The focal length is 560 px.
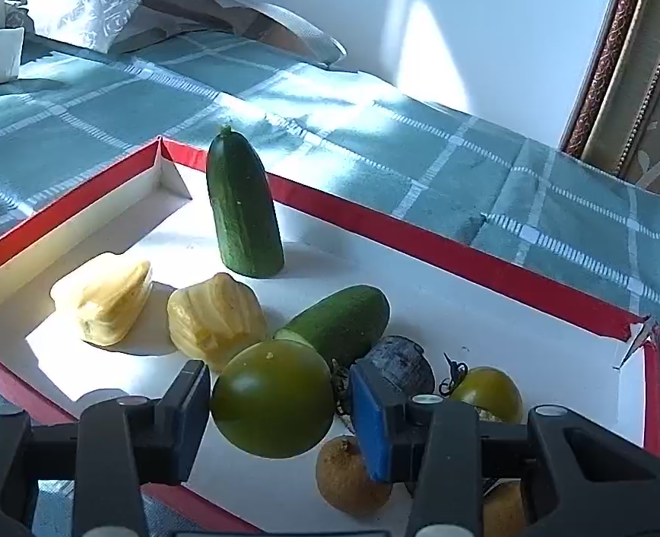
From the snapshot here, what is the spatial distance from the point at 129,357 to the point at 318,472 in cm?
10.1

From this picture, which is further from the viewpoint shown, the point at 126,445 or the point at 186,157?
the point at 186,157

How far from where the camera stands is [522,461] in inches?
3.45

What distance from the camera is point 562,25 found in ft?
1.902

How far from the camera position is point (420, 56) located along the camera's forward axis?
0.696 metres

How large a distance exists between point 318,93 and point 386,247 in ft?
0.817

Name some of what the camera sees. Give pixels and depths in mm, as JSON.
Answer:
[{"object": "smaller green tomato", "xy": [493, 393], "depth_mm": 230}, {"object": "dark sugarcane stub", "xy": [398, 359], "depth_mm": 231}]

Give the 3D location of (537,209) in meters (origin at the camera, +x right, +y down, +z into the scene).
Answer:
(0.165, -0.045, 0.428)

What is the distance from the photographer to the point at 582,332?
0.297 meters

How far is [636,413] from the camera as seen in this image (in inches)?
9.94

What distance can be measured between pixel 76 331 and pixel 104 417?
172 mm

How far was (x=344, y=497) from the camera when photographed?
0.195 m

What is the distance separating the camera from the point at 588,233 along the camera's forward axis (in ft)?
1.374

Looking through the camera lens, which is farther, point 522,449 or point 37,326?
point 37,326

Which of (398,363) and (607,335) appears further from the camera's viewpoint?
(607,335)

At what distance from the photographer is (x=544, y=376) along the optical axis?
28.1 centimetres

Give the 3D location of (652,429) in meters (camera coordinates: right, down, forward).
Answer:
(0.152, 0.076, 0.230)

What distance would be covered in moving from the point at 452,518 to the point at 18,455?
0.061 metres
